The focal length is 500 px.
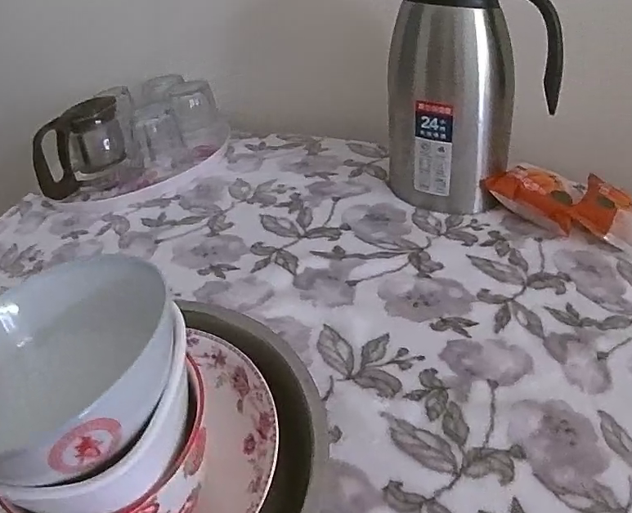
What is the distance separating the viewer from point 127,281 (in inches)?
8.09

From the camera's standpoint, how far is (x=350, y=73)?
0.649 m

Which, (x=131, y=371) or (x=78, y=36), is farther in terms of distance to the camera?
(x=78, y=36)

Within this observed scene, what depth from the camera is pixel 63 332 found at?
0.669 feet

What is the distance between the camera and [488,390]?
0.318 meters

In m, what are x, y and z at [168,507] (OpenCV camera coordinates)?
(-0.063, 0.104, 0.187)

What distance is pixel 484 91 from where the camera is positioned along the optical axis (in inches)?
17.32

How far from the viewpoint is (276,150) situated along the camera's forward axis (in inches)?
26.22

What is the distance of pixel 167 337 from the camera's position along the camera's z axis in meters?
0.173

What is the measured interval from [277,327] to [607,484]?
10.31 inches

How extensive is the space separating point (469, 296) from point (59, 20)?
2.709 feet

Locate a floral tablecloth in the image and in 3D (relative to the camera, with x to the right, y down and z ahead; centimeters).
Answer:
(537, 376), at (15.8, 7.9, 32.5)

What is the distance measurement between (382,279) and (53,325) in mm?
279

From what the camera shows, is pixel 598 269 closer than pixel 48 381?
No

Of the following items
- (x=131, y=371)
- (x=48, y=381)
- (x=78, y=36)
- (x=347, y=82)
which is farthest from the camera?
(x=78, y=36)

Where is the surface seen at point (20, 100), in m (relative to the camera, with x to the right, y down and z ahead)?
(-0.599, -0.366, 0.893)

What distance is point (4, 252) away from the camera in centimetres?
54.1

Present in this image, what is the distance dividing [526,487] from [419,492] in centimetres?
6.7
